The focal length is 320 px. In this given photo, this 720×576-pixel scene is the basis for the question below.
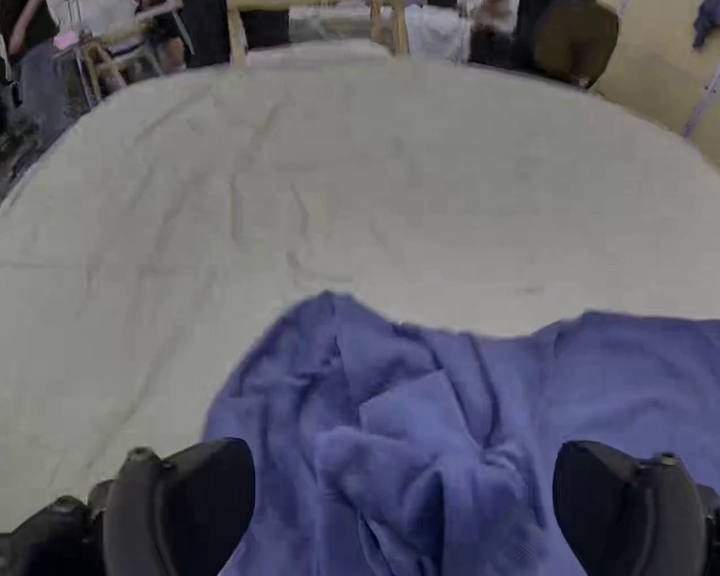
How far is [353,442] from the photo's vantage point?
16.5cm

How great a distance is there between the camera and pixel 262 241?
283mm

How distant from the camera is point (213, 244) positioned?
11.19 inches

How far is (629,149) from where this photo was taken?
454 mm

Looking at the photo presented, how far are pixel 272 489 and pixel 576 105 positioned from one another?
3.004ft

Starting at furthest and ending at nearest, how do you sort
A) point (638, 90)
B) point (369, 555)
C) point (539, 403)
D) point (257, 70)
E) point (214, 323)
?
point (638, 90) > point (257, 70) > point (214, 323) > point (539, 403) > point (369, 555)

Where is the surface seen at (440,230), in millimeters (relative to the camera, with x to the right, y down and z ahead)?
(74, -54, 289)

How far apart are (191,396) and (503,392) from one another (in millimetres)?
210

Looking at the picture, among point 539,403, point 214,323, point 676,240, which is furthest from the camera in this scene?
point 676,240

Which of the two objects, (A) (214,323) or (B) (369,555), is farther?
(A) (214,323)

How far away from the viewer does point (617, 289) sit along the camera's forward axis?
247 millimetres

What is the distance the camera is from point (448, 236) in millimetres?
285

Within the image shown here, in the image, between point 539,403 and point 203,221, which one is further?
point 203,221

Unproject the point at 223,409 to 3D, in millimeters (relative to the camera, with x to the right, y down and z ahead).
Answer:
(-91, 78, 191)

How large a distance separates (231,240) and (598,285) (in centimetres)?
35.1

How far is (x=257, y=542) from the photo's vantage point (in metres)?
0.141

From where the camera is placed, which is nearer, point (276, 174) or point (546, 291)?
point (546, 291)

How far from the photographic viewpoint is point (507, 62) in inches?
43.96

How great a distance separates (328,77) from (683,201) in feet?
2.374

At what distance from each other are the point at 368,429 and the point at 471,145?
0.377 metres

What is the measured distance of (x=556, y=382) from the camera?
0.190 metres

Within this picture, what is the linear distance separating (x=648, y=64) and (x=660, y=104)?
0.301 metres

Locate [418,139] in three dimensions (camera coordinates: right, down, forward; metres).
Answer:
(0.073, -0.199, 0.394)
